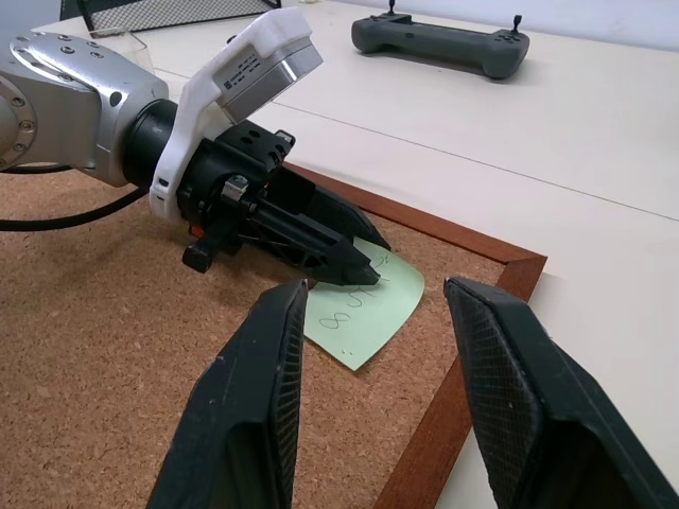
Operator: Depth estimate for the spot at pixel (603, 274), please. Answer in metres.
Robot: Somewhere near 0.242 metres.
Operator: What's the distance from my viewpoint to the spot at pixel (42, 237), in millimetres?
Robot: The depth is 256 millimetres.
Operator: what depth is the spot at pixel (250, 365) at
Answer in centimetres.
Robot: Maybe 6.6 centimetres.
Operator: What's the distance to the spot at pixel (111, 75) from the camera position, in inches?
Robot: It's roughly 8.1 inches from the lens.
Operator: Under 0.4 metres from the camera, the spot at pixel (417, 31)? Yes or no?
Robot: no
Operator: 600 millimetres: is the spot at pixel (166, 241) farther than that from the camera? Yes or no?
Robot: no
